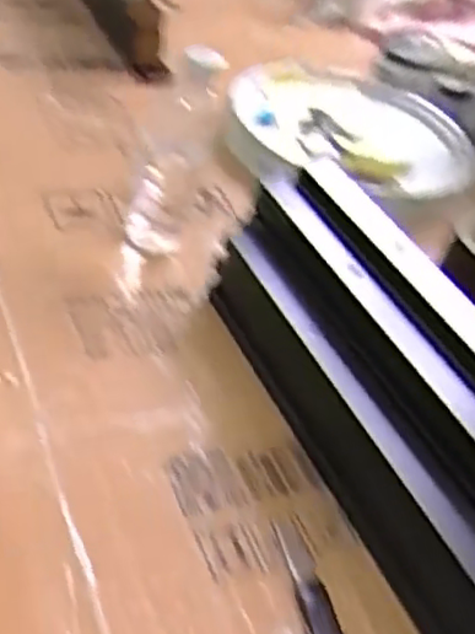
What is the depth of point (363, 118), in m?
0.858
